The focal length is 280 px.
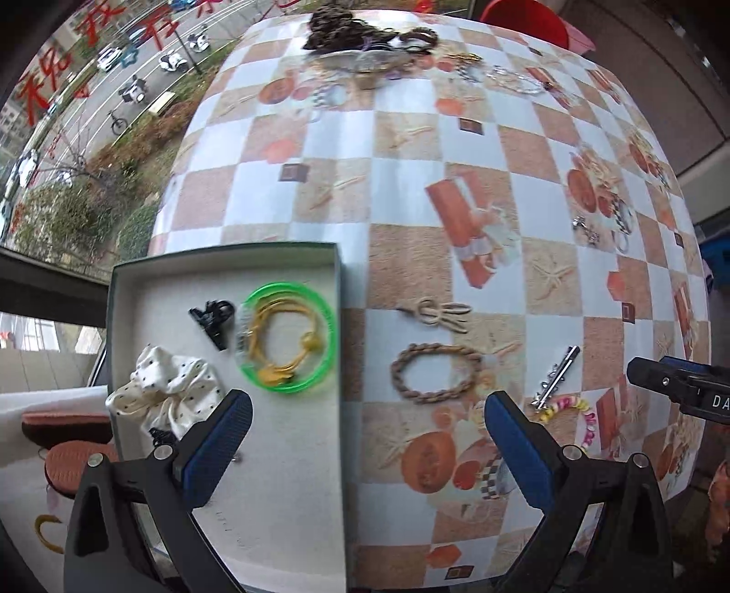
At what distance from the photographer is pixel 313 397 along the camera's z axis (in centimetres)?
19.2

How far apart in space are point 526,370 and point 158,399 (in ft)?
0.978

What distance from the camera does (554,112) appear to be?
0.230 m

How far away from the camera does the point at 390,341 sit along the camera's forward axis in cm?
20.1

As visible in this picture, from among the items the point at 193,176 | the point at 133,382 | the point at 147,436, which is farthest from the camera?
the point at 193,176

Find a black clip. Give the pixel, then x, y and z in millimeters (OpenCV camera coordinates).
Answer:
(212, 319), at (-113, 6, 183)

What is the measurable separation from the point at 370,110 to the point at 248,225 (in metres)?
0.166

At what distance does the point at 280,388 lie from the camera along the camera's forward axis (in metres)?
0.179

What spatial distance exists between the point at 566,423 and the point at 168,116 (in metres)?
2.308

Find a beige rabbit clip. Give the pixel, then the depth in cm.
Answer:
(440,315), 19.9 cm

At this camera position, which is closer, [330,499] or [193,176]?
[330,499]

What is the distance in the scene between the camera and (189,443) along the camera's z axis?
0.211ft

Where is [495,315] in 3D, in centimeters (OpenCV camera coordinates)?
(9.8, 0.3, 20.1)

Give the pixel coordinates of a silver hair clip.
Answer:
(555, 379)

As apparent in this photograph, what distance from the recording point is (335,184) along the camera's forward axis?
0.218 m

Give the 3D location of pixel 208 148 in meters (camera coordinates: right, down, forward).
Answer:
(-0.168, -0.173, 0.225)

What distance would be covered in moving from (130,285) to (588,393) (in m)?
0.435

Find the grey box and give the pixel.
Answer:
(335, 292)

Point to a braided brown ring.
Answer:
(436, 372)

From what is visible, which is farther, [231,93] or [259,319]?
[231,93]

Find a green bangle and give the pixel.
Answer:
[329,319]

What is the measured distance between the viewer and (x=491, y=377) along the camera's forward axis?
0.195m

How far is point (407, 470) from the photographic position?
0.618 ft
